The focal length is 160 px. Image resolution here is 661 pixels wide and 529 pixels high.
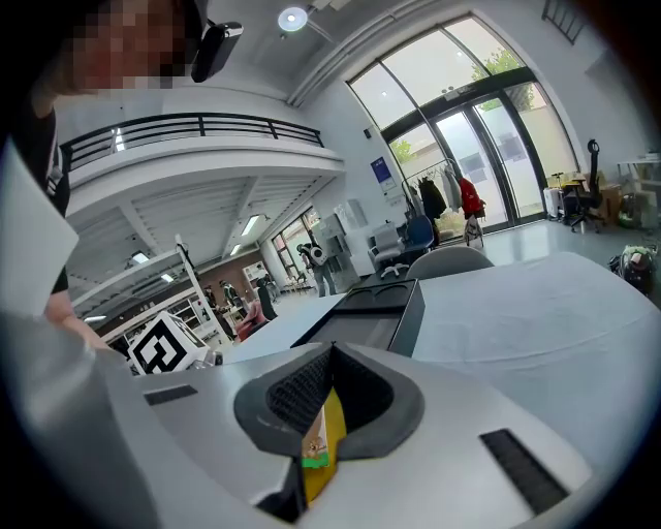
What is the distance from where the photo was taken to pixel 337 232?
349.6 centimetres

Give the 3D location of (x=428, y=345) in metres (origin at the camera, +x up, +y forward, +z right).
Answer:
(-0.156, 0.254, 0.183)

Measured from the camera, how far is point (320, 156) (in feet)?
8.826

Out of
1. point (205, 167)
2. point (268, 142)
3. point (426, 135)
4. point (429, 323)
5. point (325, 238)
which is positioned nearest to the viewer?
point (429, 323)

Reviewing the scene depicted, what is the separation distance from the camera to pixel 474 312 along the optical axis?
25.9 cm

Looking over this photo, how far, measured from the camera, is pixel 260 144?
1826 mm

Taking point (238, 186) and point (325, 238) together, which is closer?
point (238, 186)

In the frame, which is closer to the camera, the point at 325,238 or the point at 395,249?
the point at 395,249

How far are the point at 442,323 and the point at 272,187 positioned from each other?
11.873 ft

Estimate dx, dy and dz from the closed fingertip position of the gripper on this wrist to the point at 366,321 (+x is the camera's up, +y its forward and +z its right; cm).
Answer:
(-7.0, 21.4, 7.8)

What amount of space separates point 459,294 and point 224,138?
107.92 inches

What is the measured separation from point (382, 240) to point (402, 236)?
413mm

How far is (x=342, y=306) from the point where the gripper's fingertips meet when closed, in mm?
296

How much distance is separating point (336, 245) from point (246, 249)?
375.6 cm

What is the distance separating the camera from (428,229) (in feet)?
7.055

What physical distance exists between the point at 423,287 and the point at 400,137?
11.662 feet

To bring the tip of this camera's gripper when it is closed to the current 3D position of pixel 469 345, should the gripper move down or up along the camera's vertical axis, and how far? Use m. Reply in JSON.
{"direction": "down", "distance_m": 0.089}

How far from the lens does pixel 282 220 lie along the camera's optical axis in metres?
4.876

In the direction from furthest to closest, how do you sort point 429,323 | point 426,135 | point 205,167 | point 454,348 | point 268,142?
point 426,135
point 268,142
point 205,167
point 429,323
point 454,348

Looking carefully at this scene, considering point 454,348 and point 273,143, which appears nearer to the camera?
point 454,348

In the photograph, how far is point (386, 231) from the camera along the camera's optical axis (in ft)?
8.852

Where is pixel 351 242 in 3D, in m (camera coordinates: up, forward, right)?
(0.493, 3.330, 0.399)

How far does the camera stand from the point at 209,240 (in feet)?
12.327

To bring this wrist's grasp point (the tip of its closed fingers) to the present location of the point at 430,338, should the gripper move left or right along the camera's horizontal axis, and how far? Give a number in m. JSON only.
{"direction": "right", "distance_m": 0.202}

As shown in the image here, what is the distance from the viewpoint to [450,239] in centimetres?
277.0

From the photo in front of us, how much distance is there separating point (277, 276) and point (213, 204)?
10.929ft

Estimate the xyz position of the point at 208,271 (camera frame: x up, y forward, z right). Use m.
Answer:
(-0.213, 4.506, -4.306)
